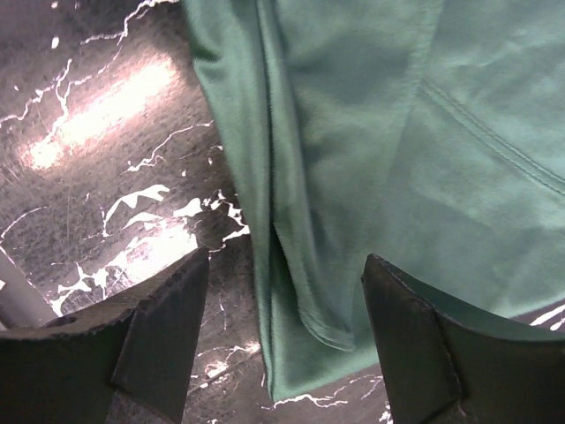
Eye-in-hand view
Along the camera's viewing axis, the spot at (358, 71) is 17 centimetres out.
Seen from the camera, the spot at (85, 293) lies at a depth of 18 centimetres.
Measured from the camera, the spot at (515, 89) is 17 centimetres away.
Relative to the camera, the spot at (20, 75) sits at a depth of 15 centimetres.
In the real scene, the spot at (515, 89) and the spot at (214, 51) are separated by 15 centimetres, point to point.
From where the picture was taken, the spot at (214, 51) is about 15 centimetres away.
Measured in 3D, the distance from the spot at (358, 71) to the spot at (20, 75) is 15 centimetres.
